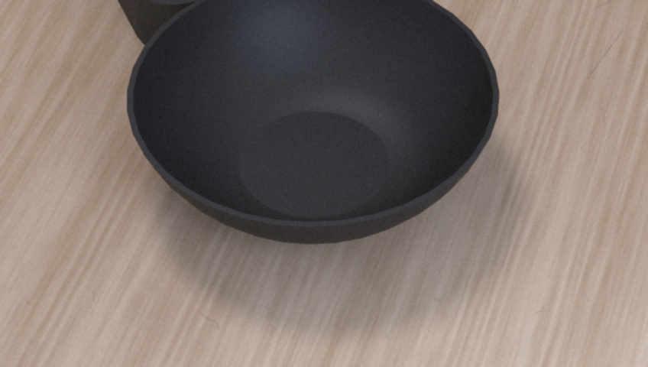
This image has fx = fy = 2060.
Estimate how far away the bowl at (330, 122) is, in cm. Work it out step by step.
True size ≈ 16.8 cm
Edges: (130, 122), (494, 122)
Size in the image = 494 − 130 = 364 px
Distance = focal length × true size ÷ size in the image = 2060 × 16.8 ÷ 364 = 95.1 cm
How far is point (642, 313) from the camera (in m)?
0.94
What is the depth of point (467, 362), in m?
0.92
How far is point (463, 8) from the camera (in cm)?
108.8
